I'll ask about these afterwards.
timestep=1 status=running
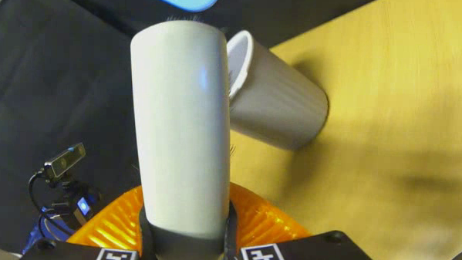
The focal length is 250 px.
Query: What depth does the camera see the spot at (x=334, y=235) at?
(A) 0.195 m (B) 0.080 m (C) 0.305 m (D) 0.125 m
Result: (B) 0.080 m
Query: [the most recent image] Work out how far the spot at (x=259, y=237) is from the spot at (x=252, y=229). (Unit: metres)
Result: 0.005 m.
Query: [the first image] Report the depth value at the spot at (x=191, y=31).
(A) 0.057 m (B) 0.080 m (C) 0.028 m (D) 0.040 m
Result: (B) 0.080 m
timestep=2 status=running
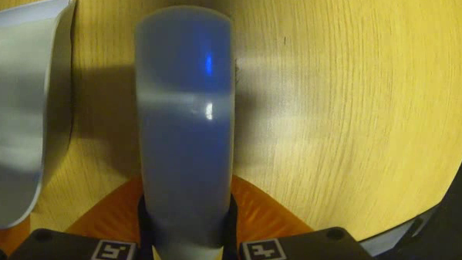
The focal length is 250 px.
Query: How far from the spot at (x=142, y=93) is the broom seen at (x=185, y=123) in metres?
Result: 0.018 m.
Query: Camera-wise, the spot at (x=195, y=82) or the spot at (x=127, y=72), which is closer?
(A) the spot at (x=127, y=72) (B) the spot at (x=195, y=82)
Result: (B) the spot at (x=195, y=82)
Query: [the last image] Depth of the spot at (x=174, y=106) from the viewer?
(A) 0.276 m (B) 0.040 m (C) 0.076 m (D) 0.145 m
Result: (C) 0.076 m
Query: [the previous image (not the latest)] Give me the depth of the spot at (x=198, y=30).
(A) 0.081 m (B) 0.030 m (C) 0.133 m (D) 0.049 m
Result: (A) 0.081 m
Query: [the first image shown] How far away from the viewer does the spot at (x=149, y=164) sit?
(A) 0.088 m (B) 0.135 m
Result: (A) 0.088 m
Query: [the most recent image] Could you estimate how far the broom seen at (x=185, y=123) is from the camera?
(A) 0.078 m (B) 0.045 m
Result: (A) 0.078 m
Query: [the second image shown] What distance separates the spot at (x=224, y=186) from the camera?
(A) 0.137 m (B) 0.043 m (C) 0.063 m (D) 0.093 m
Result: (D) 0.093 m
